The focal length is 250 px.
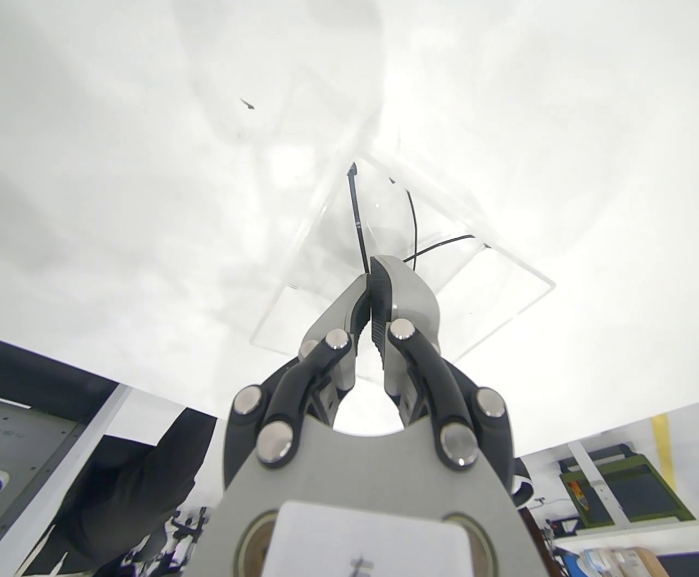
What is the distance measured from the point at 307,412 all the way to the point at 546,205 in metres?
0.140

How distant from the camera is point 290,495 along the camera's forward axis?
5.2 cm

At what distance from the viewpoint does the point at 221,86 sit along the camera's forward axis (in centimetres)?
9.1

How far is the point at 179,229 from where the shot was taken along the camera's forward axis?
12.4 centimetres

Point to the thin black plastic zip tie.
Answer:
[356, 212]

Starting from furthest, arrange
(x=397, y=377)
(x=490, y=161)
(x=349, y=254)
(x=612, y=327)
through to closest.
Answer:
(x=612, y=327) → (x=349, y=254) → (x=490, y=161) → (x=397, y=377)

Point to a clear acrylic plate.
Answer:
[507,295]

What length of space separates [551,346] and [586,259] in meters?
0.083

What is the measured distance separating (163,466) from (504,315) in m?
0.989

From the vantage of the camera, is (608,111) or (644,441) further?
(644,441)

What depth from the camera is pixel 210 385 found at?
20.3 centimetres

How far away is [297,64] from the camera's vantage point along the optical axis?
88mm

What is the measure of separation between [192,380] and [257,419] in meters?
0.180

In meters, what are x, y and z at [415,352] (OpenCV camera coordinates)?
(0.014, 0.026, 0.075)

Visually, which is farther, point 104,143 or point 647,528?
point 647,528

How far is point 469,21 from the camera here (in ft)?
0.272

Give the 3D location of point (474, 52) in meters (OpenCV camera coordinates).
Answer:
(0.037, -0.078, 0.087)

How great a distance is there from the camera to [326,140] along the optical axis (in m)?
0.102

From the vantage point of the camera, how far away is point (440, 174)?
0.112 metres
